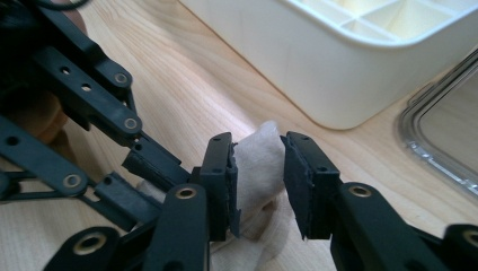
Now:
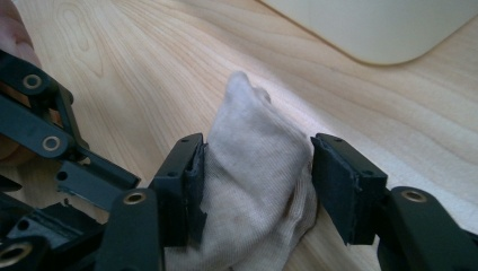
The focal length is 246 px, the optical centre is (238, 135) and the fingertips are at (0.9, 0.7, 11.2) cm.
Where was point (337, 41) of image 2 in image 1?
[302, 105]
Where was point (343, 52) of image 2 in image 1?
[304, 113]
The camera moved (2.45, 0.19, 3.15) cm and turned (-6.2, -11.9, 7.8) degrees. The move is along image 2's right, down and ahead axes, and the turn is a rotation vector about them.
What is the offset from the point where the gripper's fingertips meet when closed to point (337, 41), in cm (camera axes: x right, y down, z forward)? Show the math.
In image 1: (302, 105)
Lens distortion: small
Corrected for the turn = (302, 105) rotated by (6.2, 11.9, -7.8) degrees = (355, 61)
Shift in y = 61 - 41 = 20 px
Pixels from centre = 61 - 135 = -74 px
Depth = (focal length × move down - pixels from centre × move ahead) / shift = (246 × 0.19 - (-74) × 3.15) / 20 = (46.74 - (-233.1)) / 20 = 279.84 / 20 = 14.0 cm
Right of the camera = (x - centre x) × depth / focal length = (337 - 238) × 14.0 / 246 = 5.6 cm
Down from the camera = (y - centre y) × depth / focal length = (41 - 135) × 14.0 / 246 = -5.3 cm
Offset = (right, down, depth) - fingertips = (5.6, -5.3, 14.0) - (0.9, 0.7, 11.2) = (4.7, -6.0, 2.8) cm
Between the fingers? no
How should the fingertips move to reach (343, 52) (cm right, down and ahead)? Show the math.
In image 1: (304, 113)
Lens distortion: small
Corrected for the turn = (304, 113) rotated by (6.2, 11.9, -7.8) degrees = (359, 69)
Shift in y = 69 - 52 = 17 px
Pixels from centre = 69 - 135 = -66 px
Depth = (focal length × move down - pixels from centre × move ahead) / shift = (246 × 0.19 - (-66) × 3.15) / 17 = (46.74 - (-207.9)) / 17 = 254.64 / 17 = 15.0 cm
Right of the camera = (x - centre x) × depth / focal length = (343 - 238) × 15.0 / 246 = 6.4 cm
Down from the camera = (y - centre y) × depth / focal length = (52 - 135) × 15.0 / 246 = -5.1 cm
Offset = (right, down, depth) - fingertips = (6.4, -5.1, 15.0) - (0.9, 0.7, 11.2) = (5.5, -5.8, 3.8) cm
Between the fingers? no
